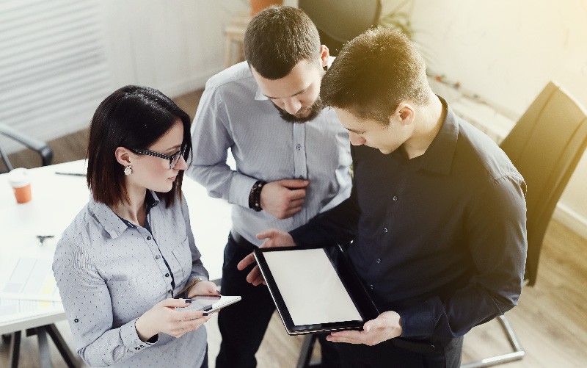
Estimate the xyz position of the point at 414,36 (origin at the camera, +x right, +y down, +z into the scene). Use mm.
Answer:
(867, -1059, 4062)

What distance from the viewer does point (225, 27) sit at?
424 cm

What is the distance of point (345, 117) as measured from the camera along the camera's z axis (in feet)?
4.48

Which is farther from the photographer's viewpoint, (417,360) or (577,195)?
(577,195)

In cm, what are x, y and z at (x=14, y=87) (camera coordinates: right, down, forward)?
(-182, -63, 368)

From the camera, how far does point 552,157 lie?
6.34ft

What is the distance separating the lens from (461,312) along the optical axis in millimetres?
1423

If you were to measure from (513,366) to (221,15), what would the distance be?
3260mm

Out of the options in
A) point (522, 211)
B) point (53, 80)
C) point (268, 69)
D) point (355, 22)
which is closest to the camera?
point (522, 211)

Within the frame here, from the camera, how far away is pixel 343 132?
1.81 metres

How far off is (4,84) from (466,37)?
3.00 m

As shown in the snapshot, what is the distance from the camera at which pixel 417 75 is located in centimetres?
131

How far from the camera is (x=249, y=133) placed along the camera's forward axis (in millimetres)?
1820

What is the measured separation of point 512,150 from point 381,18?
2.13m

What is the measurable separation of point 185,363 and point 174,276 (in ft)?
0.89

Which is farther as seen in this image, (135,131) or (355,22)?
(355,22)

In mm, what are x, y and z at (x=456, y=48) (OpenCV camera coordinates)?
(1087, -903, 3783)

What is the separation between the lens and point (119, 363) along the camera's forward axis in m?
1.55

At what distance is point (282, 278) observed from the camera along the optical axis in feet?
5.22

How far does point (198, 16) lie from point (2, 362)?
2821mm

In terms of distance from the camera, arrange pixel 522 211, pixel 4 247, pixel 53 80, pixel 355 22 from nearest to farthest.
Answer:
pixel 522 211
pixel 4 247
pixel 355 22
pixel 53 80

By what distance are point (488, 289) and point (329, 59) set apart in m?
0.88

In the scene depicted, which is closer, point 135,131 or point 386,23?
point 135,131
